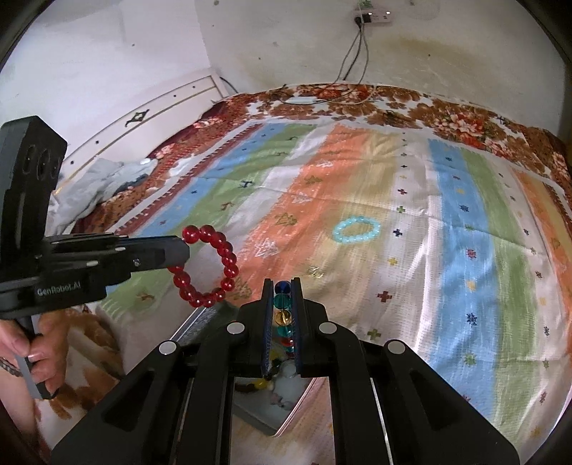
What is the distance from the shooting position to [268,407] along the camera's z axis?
0.597 feet

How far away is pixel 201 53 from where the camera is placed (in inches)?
37.30

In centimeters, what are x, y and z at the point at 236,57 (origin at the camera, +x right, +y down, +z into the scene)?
(-28.8, -104.1, 95.7)

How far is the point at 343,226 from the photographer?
35.6 centimetres

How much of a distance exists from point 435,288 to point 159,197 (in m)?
0.666

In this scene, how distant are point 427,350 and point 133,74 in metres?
1.394

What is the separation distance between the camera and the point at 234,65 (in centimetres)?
100.7

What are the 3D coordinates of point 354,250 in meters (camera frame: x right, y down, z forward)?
(0.105, 0.024, 0.321)

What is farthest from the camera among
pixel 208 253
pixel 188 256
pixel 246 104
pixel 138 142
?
pixel 246 104

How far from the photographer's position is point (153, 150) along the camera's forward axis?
32.16 inches

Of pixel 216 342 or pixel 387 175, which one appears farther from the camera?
pixel 387 175

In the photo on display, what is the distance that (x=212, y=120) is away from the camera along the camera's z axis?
937 millimetres

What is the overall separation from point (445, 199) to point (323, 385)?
395 millimetres

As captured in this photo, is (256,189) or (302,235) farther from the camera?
(256,189)

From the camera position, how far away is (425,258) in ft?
0.923

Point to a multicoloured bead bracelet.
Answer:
(283, 311)

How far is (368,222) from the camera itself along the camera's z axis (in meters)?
0.351

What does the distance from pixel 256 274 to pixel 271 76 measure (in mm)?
1155
